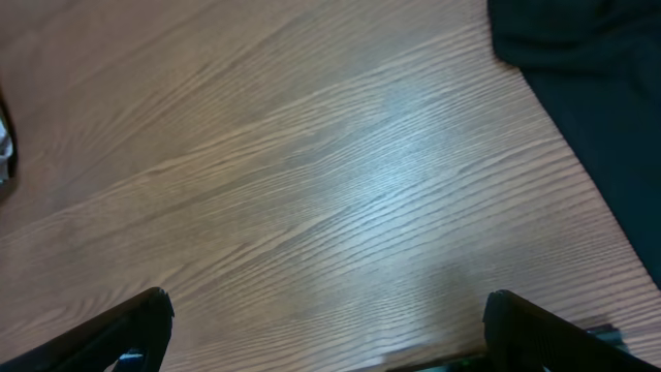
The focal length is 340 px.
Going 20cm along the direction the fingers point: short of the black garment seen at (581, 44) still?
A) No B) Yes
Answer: B) Yes
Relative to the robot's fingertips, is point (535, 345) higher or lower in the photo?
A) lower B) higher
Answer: A) lower
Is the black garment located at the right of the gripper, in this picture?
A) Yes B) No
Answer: A) Yes
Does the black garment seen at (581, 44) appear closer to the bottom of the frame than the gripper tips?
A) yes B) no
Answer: B) no
